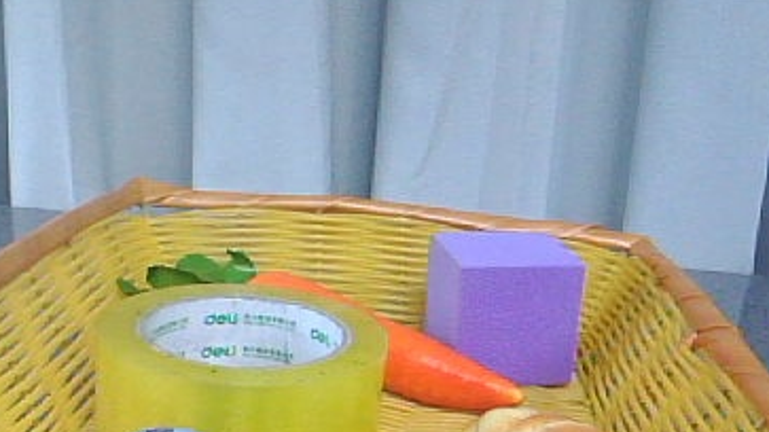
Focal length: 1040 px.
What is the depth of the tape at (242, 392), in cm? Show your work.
Physical size ≈ 10.2 cm
Edges: (98, 397), (380, 397)
Apparent size = 380 - 98 = 282 px
Distance = focal length · physical size / apparent size = 1040 · 10.2 / 282 = 37.6 cm
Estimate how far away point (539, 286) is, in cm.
47.4
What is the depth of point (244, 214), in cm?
55.2
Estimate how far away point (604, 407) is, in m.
0.46
